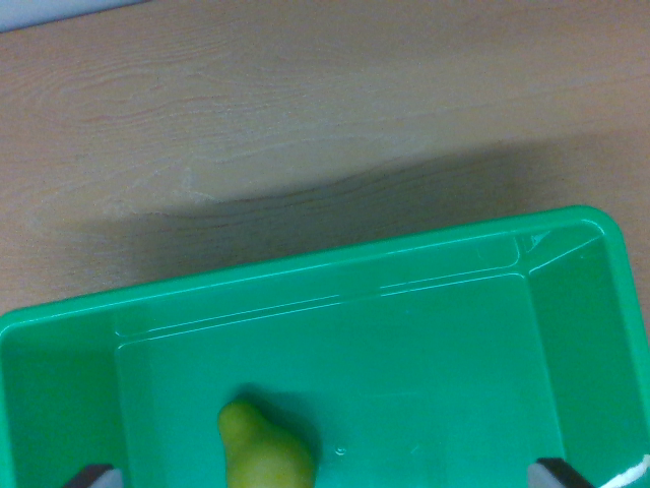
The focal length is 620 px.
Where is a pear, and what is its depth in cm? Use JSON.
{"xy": [263, 452], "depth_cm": 44.2}
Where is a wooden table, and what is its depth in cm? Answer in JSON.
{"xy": [254, 112], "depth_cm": 53.3}
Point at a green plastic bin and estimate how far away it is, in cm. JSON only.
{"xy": [335, 266], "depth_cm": 38.5}
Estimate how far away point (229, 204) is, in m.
0.528
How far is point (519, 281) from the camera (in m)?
0.497
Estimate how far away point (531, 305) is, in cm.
49.4
